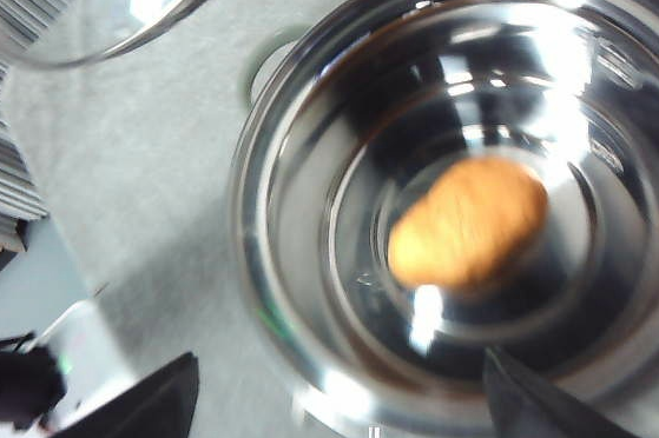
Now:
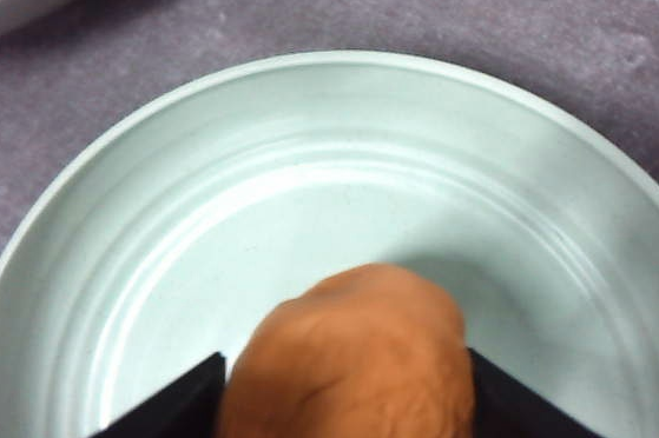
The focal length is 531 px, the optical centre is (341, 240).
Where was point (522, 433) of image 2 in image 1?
on the gripper
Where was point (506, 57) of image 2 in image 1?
out of view
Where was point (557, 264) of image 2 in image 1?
out of view
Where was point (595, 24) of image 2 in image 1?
out of view
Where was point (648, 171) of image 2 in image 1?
out of view
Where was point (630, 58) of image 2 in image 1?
out of view
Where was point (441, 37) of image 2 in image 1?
out of view
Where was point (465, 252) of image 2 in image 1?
out of view
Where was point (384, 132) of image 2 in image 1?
out of view
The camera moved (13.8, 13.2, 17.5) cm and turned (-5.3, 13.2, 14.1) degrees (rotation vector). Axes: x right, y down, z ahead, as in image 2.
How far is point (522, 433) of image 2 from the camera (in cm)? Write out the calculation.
Same point in image 1: it moves with the camera, so can't triangulate
Estimated depth: about 9.0 cm
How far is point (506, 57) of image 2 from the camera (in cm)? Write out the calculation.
Same point in image 1: out of view, so can't triangulate
Estimated depth: about 15.3 cm
